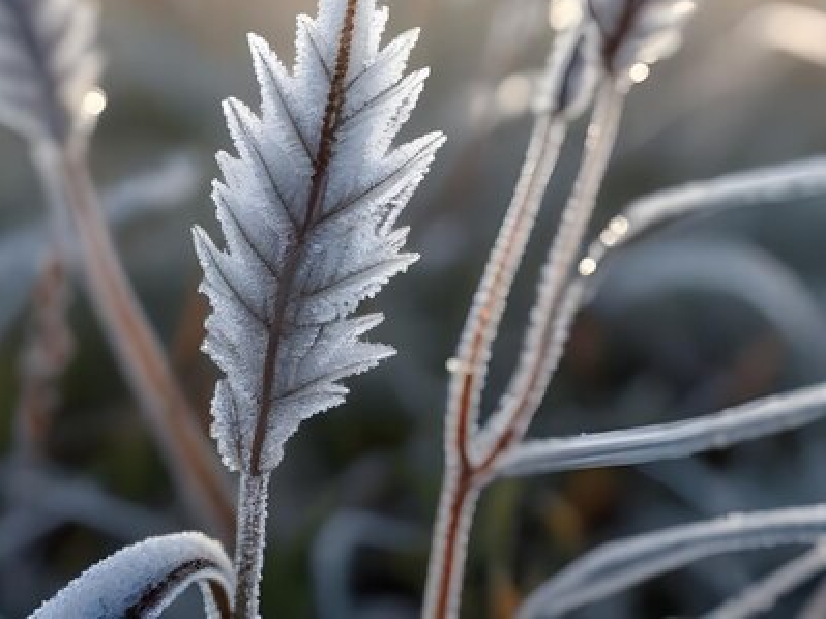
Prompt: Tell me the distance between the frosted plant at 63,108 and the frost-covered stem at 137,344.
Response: ~4.4 centimetres

